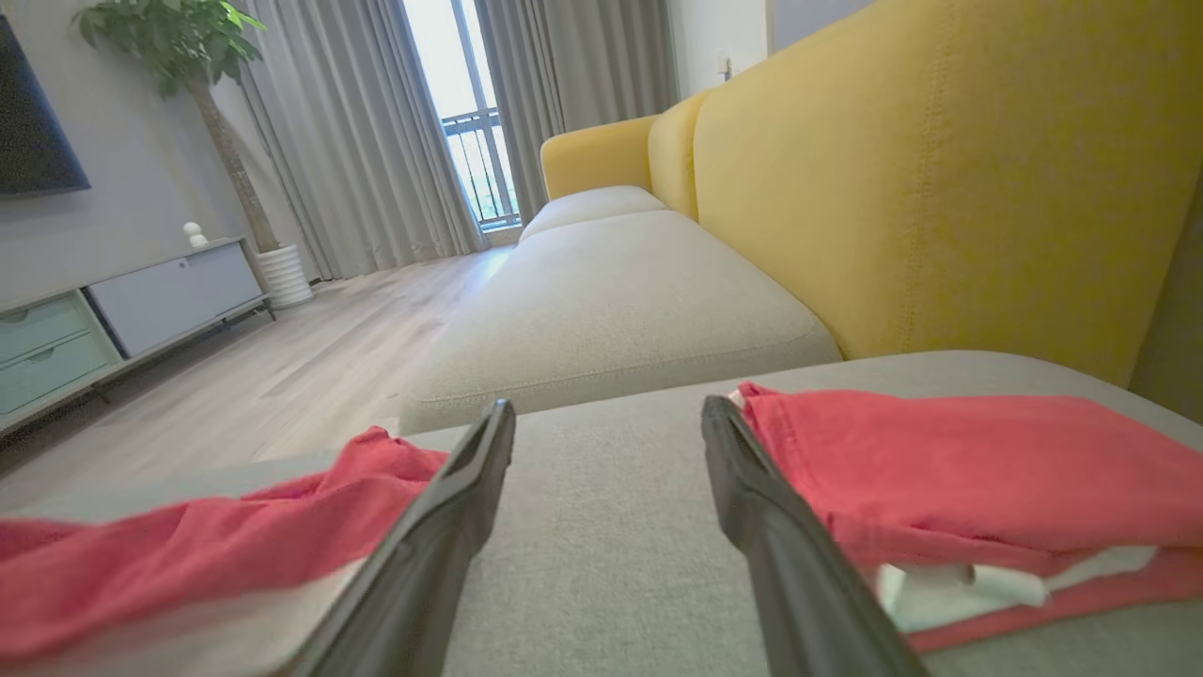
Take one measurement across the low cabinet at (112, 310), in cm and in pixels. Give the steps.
Physical size ≈ 35.9 cm
Edge pixels: (100, 280), (136, 365)
Apparent size = sqrt((136 - 100)^2 + (365 - 280)^2) = 92 px
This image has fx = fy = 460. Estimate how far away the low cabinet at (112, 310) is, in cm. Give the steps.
Depth = focal length * physical size / apparent size = 460 * 35.9 / 92 = 179.5 cm
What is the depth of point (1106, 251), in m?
0.43
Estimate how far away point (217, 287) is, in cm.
233.7
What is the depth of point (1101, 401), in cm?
29.8
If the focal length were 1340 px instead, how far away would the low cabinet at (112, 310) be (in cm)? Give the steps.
Depth = focal length * physical size / apparent size = 1340 * 35.9 / 92 = 522.9 cm
